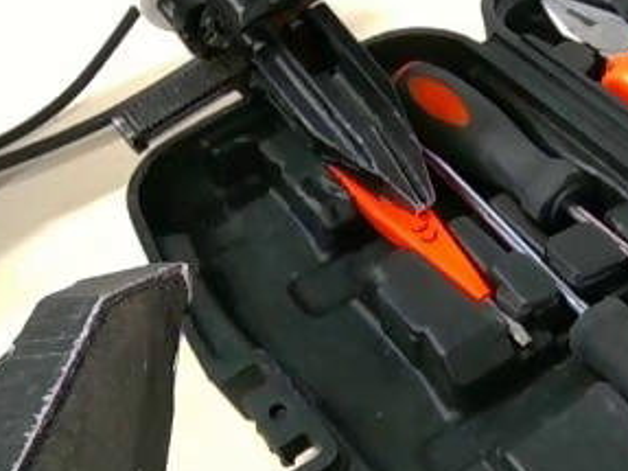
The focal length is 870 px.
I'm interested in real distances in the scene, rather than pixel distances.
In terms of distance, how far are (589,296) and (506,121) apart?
0.07 meters

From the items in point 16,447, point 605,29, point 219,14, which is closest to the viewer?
point 16,447

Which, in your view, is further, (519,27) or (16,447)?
(519,27)

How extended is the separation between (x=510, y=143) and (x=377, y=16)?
125 millimetres

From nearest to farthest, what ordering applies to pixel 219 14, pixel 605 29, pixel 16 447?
pixel 16 447 → pixel 219 14 → pixel 605 29

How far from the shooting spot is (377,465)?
0.755 ft

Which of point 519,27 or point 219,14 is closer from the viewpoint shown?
point 219,14

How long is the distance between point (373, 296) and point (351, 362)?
2.0 cm

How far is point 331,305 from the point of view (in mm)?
271

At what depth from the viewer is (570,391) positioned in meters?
0.23

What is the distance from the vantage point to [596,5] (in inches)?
12.97

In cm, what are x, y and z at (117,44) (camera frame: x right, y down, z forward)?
(-8.3, -8.2, 38.7)

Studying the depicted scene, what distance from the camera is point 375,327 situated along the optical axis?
0.26 m

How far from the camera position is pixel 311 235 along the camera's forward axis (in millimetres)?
289

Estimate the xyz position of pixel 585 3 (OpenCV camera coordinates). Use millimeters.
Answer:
(105, -90, 332)

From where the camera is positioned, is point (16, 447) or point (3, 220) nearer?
point (16, 447)

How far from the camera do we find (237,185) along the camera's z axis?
1.019ft

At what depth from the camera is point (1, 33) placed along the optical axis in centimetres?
41.9

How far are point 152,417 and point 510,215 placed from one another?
0.641ft

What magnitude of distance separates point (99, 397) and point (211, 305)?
18.5 centimetres

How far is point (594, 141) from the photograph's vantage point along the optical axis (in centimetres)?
27.0

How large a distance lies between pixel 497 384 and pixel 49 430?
0.612ft

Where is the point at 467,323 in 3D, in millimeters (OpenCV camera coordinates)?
(43, 24, 238)
